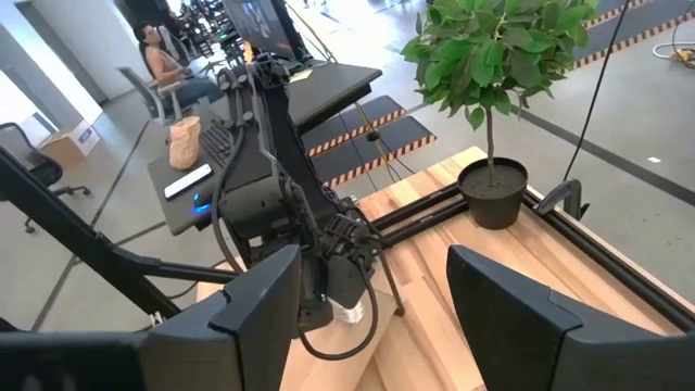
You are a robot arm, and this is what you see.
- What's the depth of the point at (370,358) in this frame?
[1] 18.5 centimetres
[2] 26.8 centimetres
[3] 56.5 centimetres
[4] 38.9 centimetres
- [3] 56.5 centimetres
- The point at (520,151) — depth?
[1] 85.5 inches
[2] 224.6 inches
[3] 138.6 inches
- [1] 85.5 inches
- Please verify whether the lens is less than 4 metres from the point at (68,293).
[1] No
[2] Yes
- [2] Yes
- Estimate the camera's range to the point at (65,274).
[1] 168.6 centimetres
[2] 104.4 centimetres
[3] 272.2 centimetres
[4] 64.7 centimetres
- [3] 272.2 centimetres
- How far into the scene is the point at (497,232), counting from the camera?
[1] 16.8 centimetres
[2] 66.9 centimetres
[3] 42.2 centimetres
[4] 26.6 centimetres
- [2] 66.9 centimetres
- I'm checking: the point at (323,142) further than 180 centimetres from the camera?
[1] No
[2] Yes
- [2] Yes
